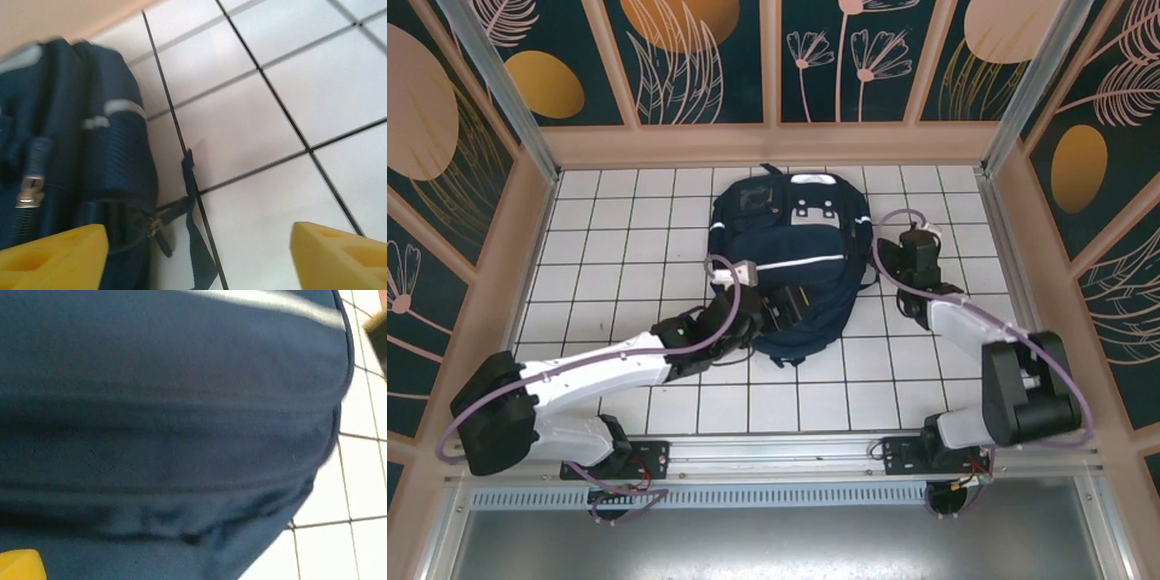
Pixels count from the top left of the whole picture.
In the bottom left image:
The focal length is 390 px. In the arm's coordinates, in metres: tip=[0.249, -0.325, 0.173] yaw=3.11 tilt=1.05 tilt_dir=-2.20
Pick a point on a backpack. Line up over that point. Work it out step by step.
Backpack: at (114, 387)
Where the gripper would land: (95, 567)
Gap right in the picture ≈ -0.014 m (measured parallel to the ground, though from here the point appears right of the landing spot)
Gap up in the picture ≈ 0.060 m
Picture right, in the arm's axes = (cos(yaw), sin(yaw)) = (cos(3.11), sin(3.11)) = (-1.000, 0.032)
Picture up, in the arm's axes = (-sin(yaw), cos(yaw)) = (-0.032, -1.000)
Move = gap right * picture right + gap up * picture up = -0.014 * (-1.000, 0.032) + 0.060 * (-0.032, -1.000) = (0.012, -0.060) m
Target = tip + move = (0.249, -0.325) + (0.012, -0.060) = (0.261, -0.385) m
Length of the move = sqrt(0.012^2 + (-0.060)^2) = 0.061 m
Lined up before moving (within 0.02 m)? 0.061 >= 0.02, so no
